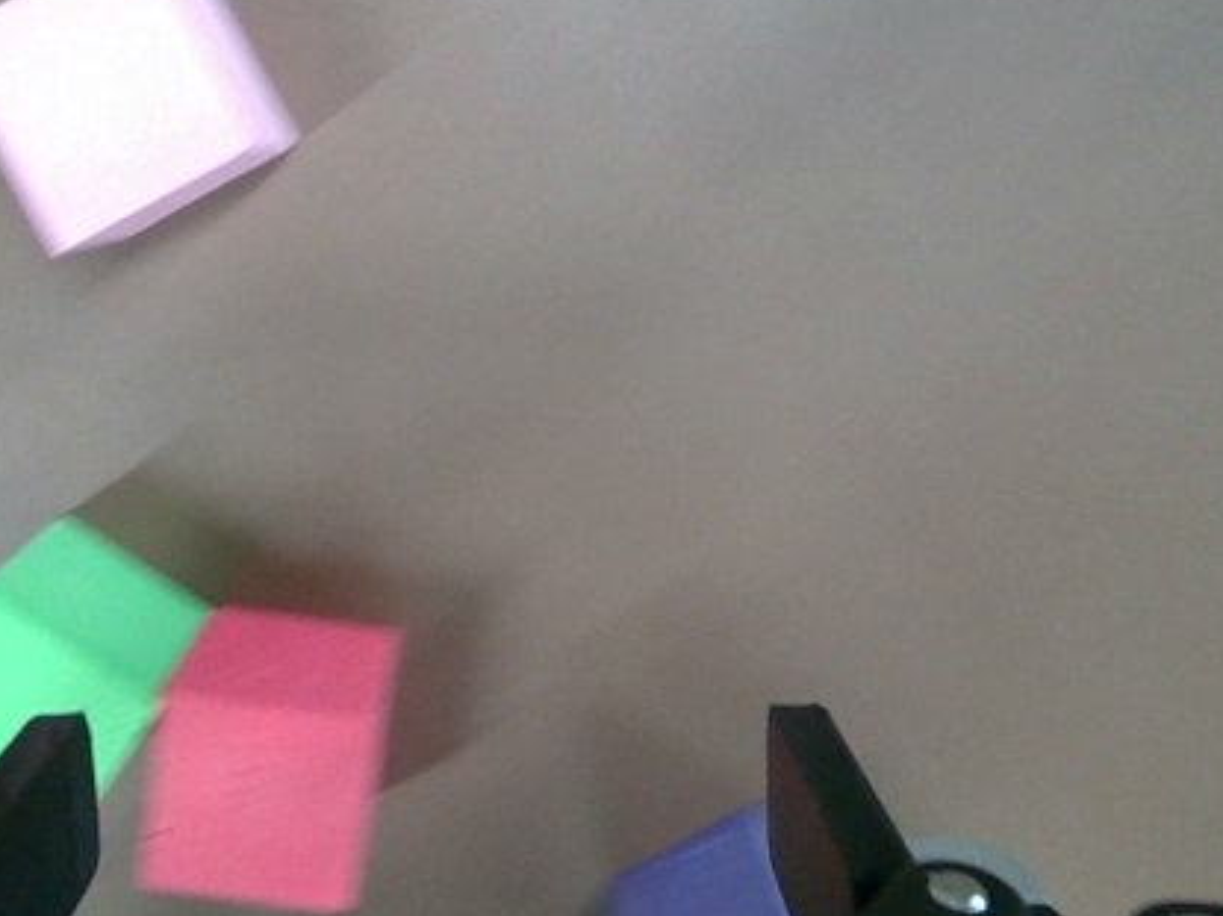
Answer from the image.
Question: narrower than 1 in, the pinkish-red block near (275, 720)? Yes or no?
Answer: No.

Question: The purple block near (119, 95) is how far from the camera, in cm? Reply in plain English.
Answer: The range from the camera to the purple block near (119, 95) is 28.9 cm.

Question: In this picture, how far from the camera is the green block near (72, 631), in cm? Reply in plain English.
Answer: From the viewpoint of this photo, the green block near (72, 631) is 32.2 cm away.

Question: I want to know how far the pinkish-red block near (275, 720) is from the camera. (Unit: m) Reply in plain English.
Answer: In this image, the depth of the pinkish-red block near (275, 720) is roughly 0.318 m.

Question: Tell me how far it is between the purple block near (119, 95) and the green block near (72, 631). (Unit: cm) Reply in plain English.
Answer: The green block near (72, 631) lies at a distance from the purple block near (119, 95) of about 15.2 cm.

